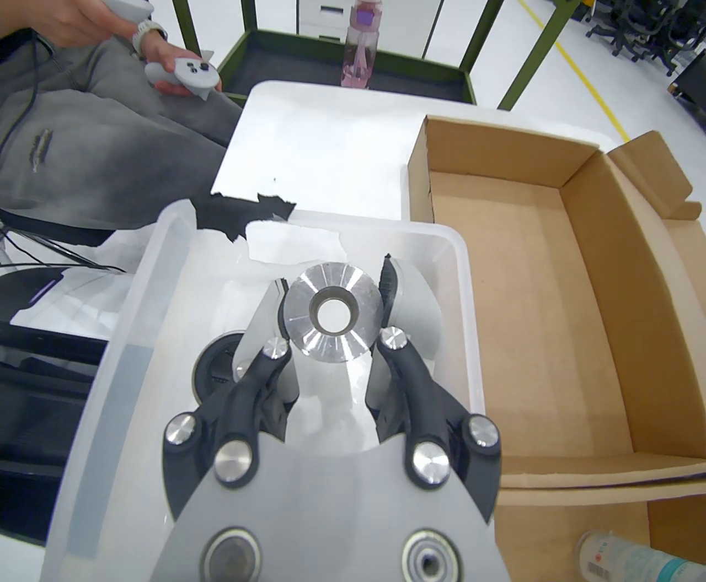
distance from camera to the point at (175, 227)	0.168 meters
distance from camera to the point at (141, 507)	0.173 meters
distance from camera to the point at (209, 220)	0.177 meters
